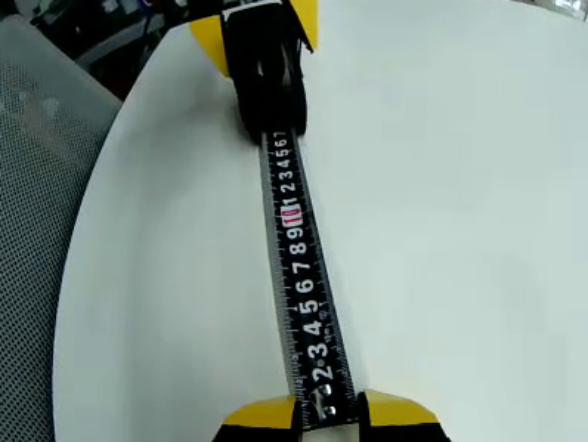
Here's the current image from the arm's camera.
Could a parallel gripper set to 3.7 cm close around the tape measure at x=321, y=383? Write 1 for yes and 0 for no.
1

